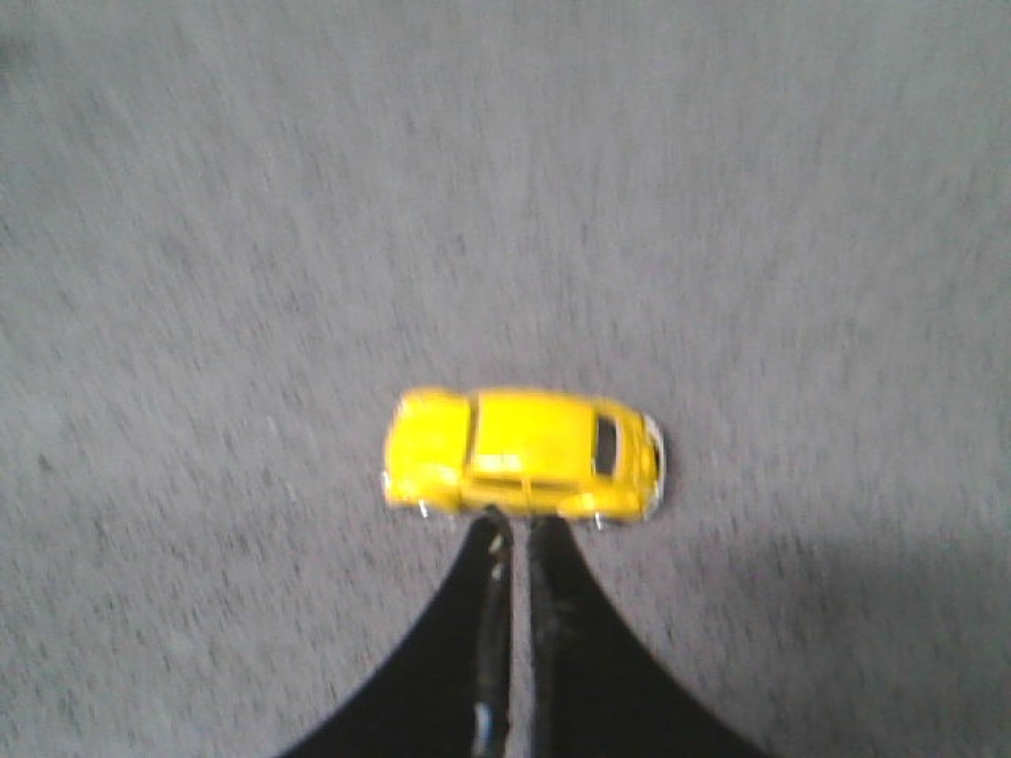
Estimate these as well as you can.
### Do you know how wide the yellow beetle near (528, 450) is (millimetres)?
49 millimetres

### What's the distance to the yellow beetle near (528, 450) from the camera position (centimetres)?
28.5 centimetres

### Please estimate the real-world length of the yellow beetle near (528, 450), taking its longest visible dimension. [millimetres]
111 millimetres

